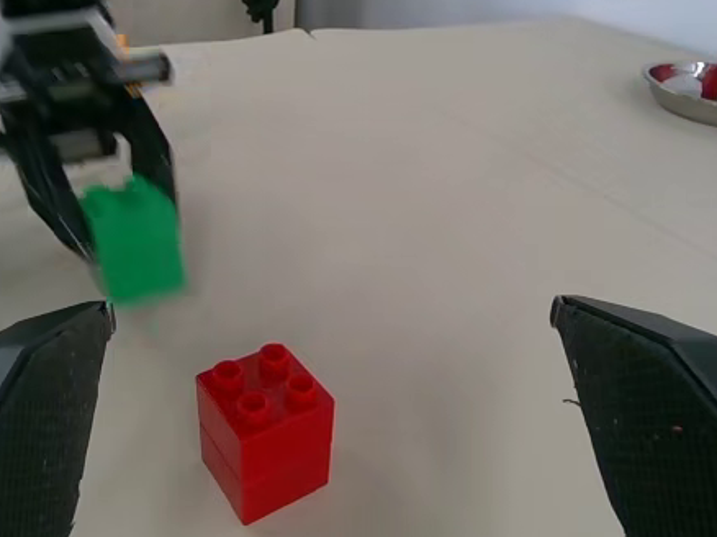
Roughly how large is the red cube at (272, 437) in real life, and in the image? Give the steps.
Real size: about 5.1 cm
Edge pixels: (234, 361), (302, 497)
Size in the image = sqrt((302 - 234)^2 + (497 - 361)^2) = 152 px
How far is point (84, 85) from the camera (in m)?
0.270
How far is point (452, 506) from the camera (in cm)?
21.4
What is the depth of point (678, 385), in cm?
7.1
